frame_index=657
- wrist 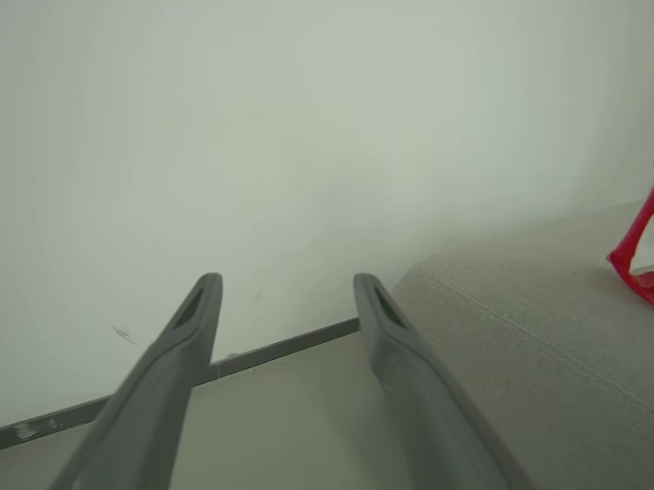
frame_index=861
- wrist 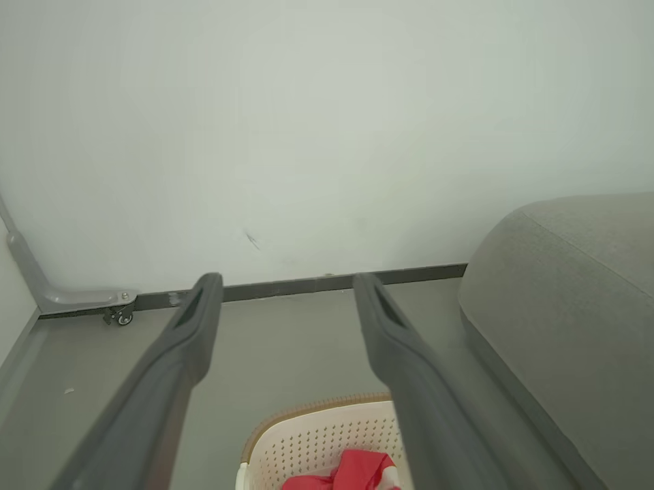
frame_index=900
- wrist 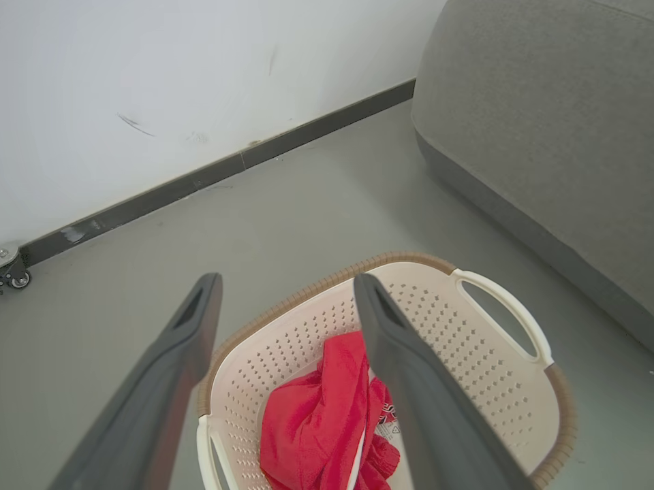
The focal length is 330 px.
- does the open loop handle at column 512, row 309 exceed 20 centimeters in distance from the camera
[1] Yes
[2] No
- [1] Yes
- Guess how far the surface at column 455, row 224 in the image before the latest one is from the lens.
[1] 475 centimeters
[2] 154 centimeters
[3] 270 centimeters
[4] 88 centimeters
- [4] 88 centimeters
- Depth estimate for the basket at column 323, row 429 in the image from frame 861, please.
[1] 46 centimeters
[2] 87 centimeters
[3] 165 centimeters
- [1] 46 centimeters
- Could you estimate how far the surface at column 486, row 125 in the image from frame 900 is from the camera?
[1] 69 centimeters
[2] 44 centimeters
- [2] 44 centimeters
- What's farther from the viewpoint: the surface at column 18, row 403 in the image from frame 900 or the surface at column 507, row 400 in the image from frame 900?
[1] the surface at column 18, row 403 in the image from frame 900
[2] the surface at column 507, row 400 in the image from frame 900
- [1] the surface at column 18, row 403 in the image from frame 900
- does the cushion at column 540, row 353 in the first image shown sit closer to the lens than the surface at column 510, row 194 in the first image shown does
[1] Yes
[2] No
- [1] Yes
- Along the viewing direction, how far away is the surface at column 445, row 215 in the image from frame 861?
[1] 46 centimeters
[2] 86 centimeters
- [2] 86 centimeters
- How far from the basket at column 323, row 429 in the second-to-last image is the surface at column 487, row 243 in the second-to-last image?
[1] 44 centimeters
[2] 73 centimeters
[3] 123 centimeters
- [1] 44 centimeters
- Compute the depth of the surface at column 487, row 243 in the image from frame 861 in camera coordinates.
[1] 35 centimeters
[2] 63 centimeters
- [2] 63 centimeters
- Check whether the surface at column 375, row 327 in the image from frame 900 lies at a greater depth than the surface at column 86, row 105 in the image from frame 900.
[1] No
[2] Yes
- [1] No
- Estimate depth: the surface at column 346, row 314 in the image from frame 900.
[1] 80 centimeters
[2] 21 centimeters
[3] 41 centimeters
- [3] 41 centimeters
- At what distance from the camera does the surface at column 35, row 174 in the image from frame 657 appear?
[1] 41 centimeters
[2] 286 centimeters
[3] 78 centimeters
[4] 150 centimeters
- [1] 41 centimeters
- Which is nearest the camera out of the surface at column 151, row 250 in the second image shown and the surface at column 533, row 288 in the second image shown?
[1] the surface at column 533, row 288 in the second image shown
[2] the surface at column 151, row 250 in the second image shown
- [1] the surface at column 533, row 288 in the second image shown
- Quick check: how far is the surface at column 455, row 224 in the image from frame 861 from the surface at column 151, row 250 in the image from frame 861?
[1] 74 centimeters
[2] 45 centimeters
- [1] 74 centimeters
